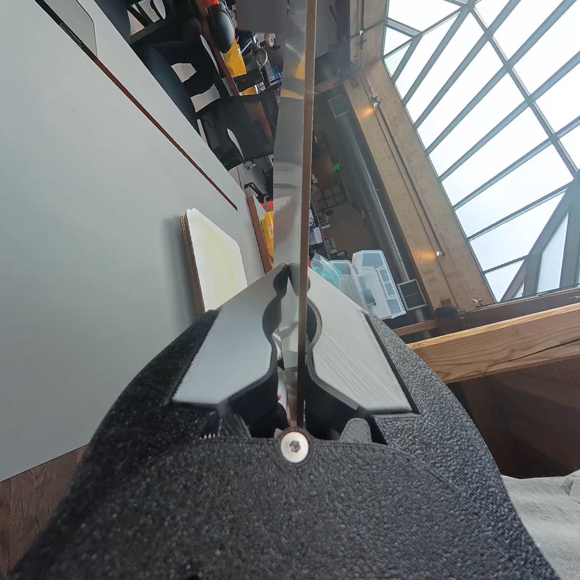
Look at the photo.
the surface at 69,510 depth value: 2 inches
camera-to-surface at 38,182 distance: 11 inches
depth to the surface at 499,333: 40 inches
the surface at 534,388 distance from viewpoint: 134 inches
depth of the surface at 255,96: 66 inches
